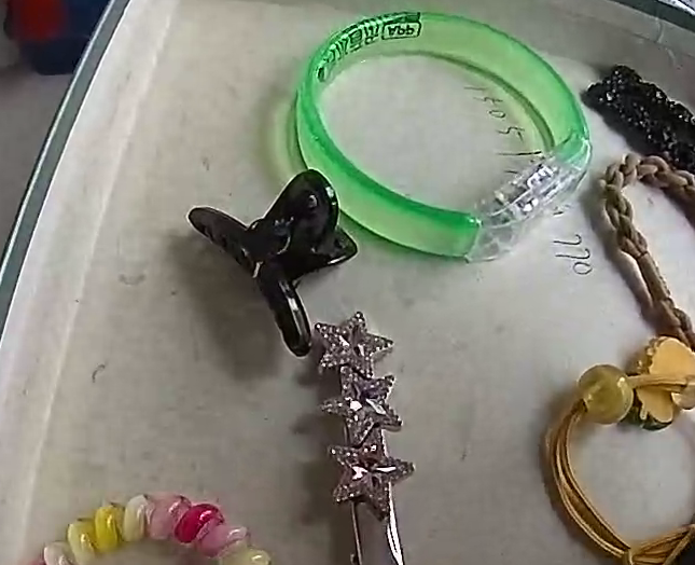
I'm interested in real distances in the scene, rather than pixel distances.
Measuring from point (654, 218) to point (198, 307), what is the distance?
0.422 ft

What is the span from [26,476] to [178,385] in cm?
3.9

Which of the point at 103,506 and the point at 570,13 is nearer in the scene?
the point at 103,506

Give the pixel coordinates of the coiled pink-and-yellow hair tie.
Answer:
(81, 555)

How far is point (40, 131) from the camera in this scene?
857 millimetres

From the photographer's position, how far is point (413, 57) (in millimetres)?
193

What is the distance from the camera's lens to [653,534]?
13.8cm

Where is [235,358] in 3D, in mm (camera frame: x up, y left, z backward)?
(-17, 25, -146)

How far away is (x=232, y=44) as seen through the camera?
190 mm

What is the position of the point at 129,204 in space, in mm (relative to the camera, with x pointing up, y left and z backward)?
(21, 54, -162)

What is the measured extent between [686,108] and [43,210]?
19.1 centimetres

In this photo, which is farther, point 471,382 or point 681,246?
point 681,246

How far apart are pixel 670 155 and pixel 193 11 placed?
5.91 inches

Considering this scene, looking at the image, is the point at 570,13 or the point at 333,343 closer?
the point at 333,343

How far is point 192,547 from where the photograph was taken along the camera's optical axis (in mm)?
125

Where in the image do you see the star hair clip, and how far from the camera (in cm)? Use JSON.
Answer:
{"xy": [363, 448], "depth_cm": 13.2}

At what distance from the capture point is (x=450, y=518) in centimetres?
13.5

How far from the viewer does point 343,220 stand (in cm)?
16.3

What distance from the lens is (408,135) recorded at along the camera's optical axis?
0.585 ft
